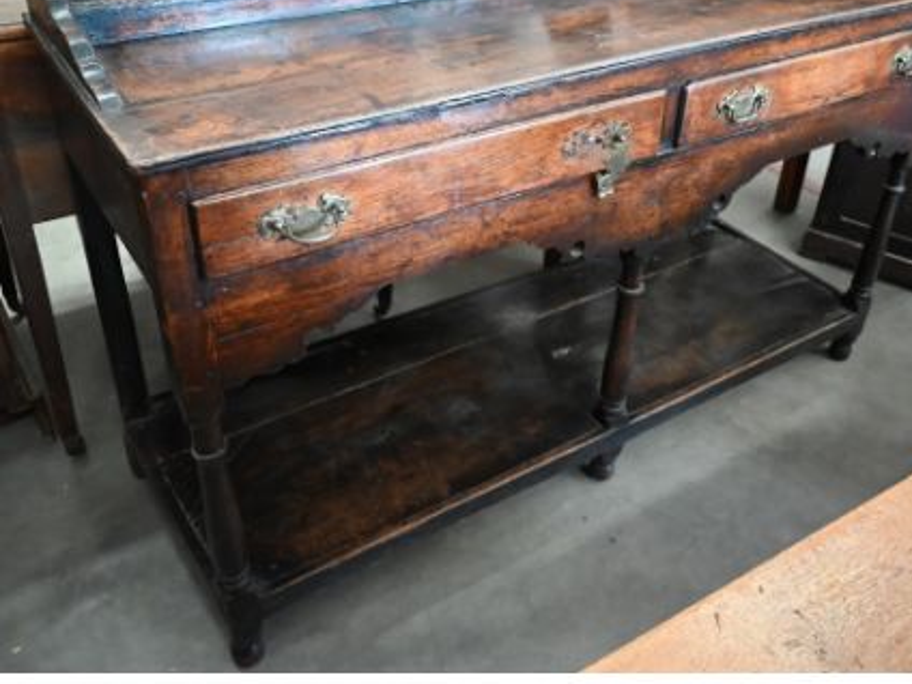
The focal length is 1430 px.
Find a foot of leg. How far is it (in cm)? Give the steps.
Position in the image: (246, 629)
Endpoints: (241, 592), (248, 665)
Apparent size = √((248 - 241)² + (665 - 592)²) = 73 px
True size ≈ 11.3 cm
Distance from the camera = focal length · true size / apparent size = 1430 · 11.3 / 73 = 221.4 cm
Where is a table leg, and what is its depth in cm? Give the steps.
Position in the image: (203, 411)
Endpoints: (160, 183), (250, 665)
Apparent size = √((250 - 160)² + (665 - 183)²) = 490 px
True size ≈ 65.7 cm
Distance from the camera = focal length · true size / apparent size = 1430 · 65.7 / 490 = 191.7 cm
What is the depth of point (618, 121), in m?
2.088
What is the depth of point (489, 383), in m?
2.640
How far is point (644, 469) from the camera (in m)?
2.657
